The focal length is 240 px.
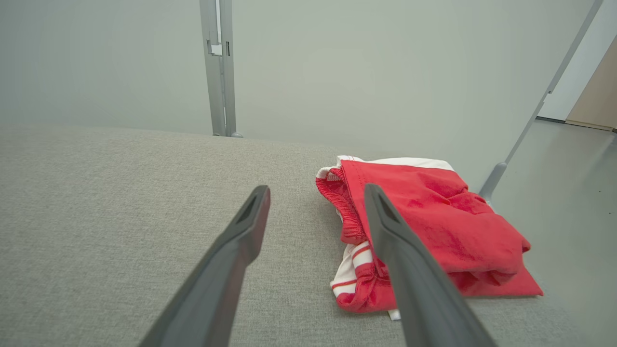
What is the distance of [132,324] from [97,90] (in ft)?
2.619

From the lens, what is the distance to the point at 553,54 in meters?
0.643

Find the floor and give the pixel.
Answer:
[569,159]

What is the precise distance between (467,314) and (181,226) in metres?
0.251

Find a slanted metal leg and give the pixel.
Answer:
(534, 116)

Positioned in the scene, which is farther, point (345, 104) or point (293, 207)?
point (345, 104)

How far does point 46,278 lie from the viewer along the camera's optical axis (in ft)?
0.594

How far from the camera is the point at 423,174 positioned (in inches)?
9.93

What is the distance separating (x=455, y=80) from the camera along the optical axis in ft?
2.261

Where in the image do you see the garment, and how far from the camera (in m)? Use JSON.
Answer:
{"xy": [433, 226], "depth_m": 0.193}

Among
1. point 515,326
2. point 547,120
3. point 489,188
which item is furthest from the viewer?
point 547,120

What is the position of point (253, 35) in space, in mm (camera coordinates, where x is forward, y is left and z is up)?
(628, 142, 365)

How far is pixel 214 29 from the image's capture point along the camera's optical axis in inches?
24.08

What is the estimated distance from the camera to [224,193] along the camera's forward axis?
29.1 centimetres

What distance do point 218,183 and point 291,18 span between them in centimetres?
51.5

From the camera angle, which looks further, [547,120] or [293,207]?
[547,120]

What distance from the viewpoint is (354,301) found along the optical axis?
17.6 centimetres

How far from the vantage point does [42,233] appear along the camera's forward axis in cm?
21.2

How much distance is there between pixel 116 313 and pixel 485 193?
1.100 meters

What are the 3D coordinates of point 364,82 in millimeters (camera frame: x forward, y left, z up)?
(693, -167, 265)
